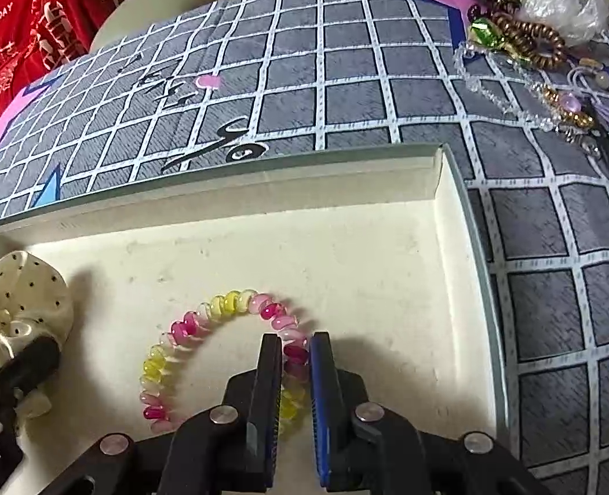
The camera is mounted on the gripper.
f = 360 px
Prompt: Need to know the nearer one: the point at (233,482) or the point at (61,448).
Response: The point at (233,482).

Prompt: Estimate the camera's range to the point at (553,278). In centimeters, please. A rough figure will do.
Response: 13 cm.

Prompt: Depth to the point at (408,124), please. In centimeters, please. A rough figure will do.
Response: 18 cm.

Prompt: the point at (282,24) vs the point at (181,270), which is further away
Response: The point at (282,24).

